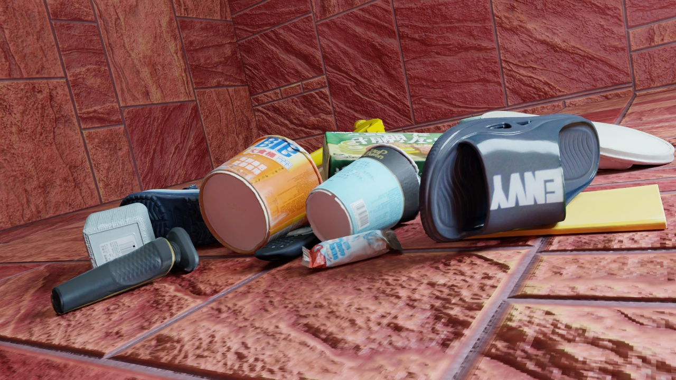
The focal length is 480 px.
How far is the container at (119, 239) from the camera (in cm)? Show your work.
Edges: (84, 243), (151, 222)
Real span ~ 10.0 cm
Span in the image = sqrt((151 - 84)**2 + (243 - 222)**2) = 70 px
Distance from the camera = focal length * real span / span in the image = 480 * 10.0 / 70 = 68.6 cm
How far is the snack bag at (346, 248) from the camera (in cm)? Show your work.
Edges: (302, 260), (397, 239)
Real span ~ 10.3 cm
Span in the image = sqrt((397 - 302)**2 + (260 - 239)**2) = 97 px
Distance from the camera = focal length * real span / span in the image = 480 * 10.3 / 97 = 51.0 cm
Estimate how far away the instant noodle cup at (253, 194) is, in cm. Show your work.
Edges: (209, 230), (312, 158)
Real span ~ 17.3 cm
Span in the image = sqrt((312 - 209)**2 + (230 - 158)**2) = 126 px
Distance from the camera = focal length * real span / span in the image = 480 * 17.3 / 126 = 65.9 cm
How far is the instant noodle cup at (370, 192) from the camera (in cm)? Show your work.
Edges: (306, 199), (419, 199)
Real span ~ 13.8 cm
Span in the image = 419 - 306 = 113 px
Distance from the camera = focal length * real span / span in the image = 480 * 13.8 / 113 = 58.6 cm
